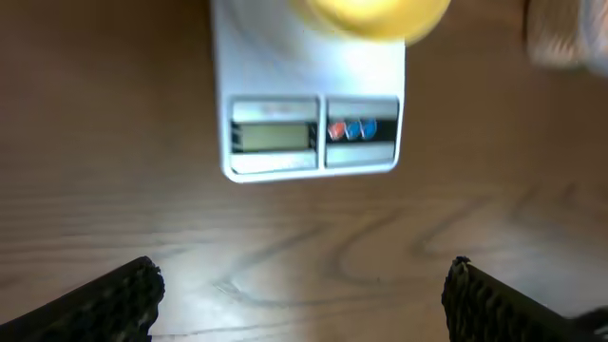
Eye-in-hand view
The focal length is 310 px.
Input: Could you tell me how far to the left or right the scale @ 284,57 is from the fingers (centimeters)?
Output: 1.6 cm to the left.
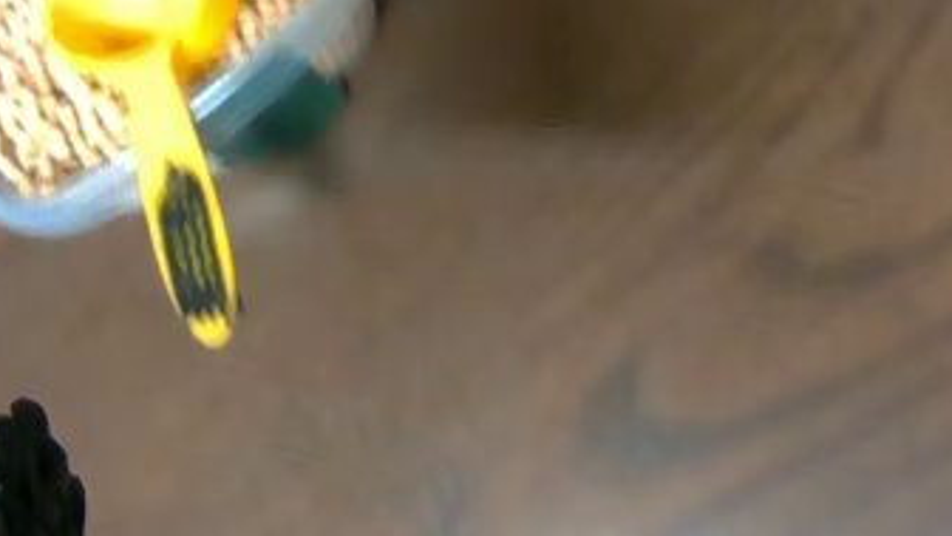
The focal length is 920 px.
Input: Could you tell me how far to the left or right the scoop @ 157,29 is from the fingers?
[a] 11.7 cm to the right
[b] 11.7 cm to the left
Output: b
